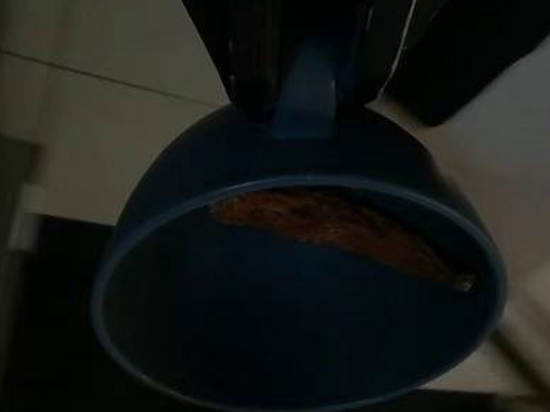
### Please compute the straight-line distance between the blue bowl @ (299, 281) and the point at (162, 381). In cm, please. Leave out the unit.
5.5

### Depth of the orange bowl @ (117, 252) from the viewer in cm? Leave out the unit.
not found

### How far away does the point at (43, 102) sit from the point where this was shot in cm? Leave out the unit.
84.0

